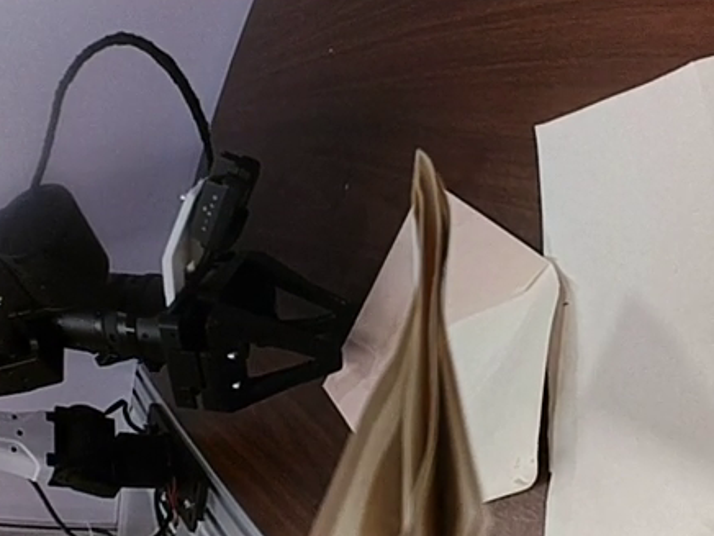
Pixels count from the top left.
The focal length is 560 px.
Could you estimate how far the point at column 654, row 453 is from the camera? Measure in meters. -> roughly 0.193 metres
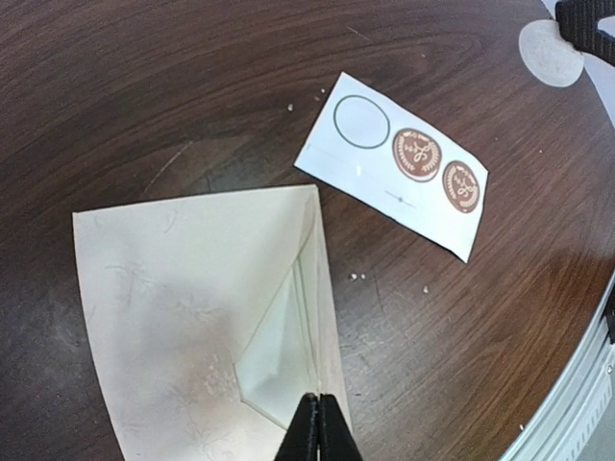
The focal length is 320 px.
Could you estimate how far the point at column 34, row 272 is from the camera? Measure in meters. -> roughly 0.108 metres
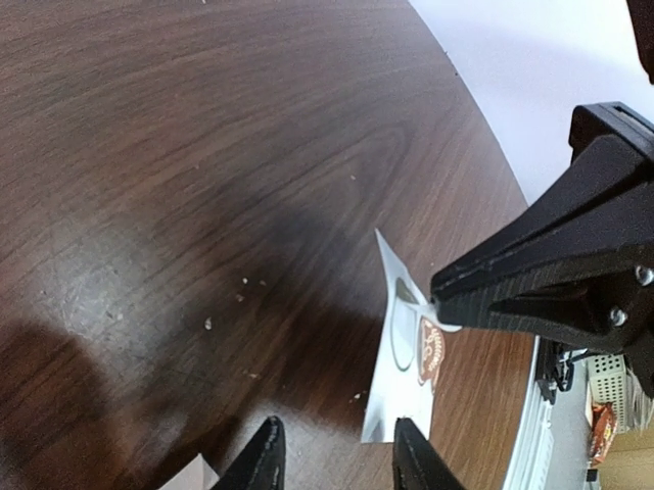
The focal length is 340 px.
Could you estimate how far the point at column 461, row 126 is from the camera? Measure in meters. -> roughly 0.332 metres
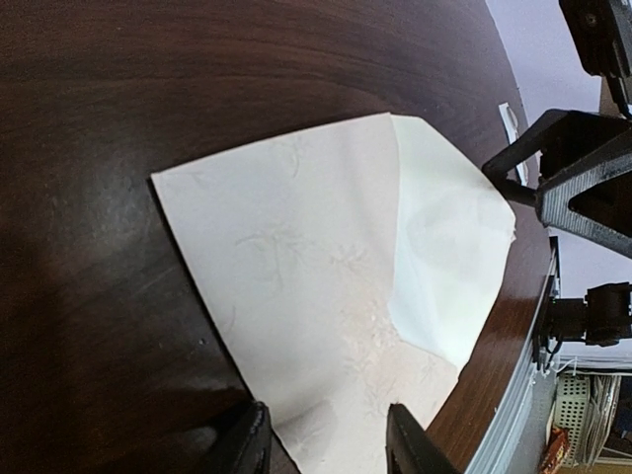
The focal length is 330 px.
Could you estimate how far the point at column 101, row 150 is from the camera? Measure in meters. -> roughly 0.068 metres
